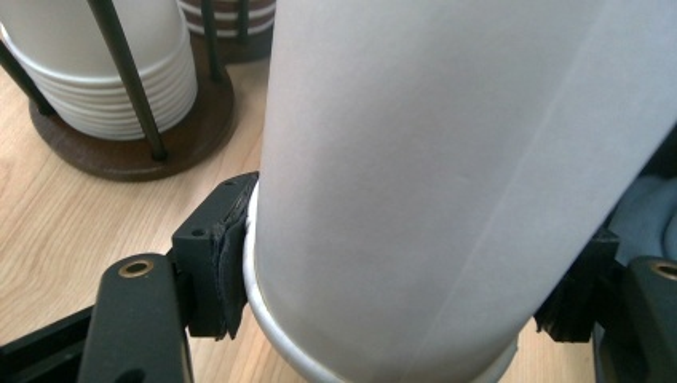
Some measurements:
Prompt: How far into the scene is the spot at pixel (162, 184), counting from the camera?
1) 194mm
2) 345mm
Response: 1) 194mm

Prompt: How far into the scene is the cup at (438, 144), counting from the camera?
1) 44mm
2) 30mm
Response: 1) 44mm

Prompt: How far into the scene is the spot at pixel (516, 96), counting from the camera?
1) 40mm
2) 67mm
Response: 1) 40mm

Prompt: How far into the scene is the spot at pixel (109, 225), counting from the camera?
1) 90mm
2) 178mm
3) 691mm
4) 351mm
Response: 2) 178mm

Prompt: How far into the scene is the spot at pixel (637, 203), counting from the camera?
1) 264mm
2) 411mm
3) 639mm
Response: 1) 264mm

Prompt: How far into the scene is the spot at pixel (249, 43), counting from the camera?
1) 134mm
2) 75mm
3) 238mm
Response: 3) 238mm

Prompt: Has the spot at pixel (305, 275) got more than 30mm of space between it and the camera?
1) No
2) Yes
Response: 2) Yes

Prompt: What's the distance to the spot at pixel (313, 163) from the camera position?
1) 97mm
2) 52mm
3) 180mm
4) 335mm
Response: 2) 52mm

